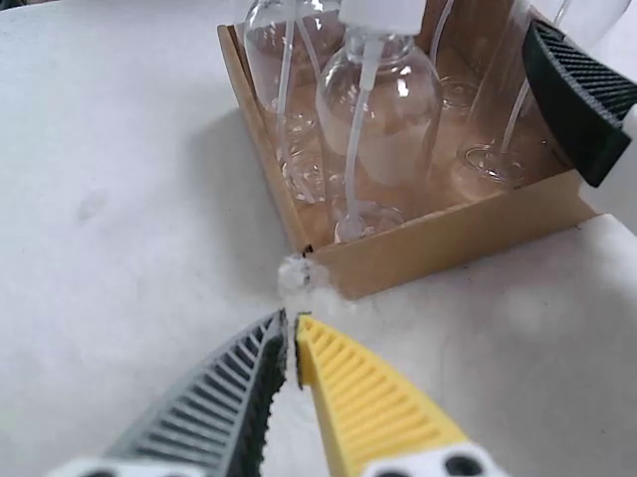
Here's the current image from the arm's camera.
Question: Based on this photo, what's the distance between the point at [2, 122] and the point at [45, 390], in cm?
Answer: 20.0 centimetres

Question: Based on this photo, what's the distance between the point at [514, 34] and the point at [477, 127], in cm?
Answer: 4.9 centimetres

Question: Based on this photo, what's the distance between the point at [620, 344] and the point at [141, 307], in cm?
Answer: 20.4 centimetres

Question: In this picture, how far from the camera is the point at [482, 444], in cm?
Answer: 16.3 centimetres

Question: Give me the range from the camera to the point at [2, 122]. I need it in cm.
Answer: 29.4 centimetres

